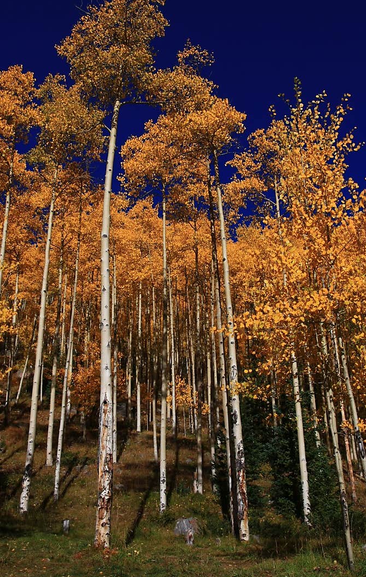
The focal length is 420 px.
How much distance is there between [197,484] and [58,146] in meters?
14.7

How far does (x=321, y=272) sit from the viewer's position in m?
8.25

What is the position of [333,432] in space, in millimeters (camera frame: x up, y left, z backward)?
(-2943, -3092, -8756)

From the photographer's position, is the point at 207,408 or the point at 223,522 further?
the point at 207,408

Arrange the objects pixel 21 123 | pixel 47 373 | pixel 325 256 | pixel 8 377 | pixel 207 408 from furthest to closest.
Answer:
pixel 47 373
pixel 8 377
pixel 207 408
pixel 21 123
pixel 325 256

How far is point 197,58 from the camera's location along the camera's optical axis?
1265 cm

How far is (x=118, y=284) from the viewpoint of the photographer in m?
27.6

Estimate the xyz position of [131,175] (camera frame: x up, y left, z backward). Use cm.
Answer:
(456, 205, -1659)

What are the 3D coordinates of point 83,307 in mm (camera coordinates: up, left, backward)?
(-1407, 7591, -32180)

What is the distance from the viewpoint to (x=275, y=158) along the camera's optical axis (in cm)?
1583

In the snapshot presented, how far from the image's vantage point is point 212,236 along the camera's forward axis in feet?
47.8

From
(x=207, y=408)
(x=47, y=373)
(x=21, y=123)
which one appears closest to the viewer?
(x=21, y=123)

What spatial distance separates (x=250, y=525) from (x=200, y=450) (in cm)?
586

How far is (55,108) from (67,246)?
13.3m

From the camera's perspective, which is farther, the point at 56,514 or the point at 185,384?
the point at 185,384

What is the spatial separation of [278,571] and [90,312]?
26525 mm

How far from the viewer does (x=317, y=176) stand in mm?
8596

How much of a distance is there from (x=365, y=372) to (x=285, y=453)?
7593mm

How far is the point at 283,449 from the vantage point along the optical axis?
15.5 metres

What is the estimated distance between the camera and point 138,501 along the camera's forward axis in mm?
17750

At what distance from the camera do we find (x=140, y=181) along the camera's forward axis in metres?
16.6

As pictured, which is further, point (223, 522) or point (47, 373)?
point (47, 373)

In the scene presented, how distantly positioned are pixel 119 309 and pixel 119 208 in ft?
46.2
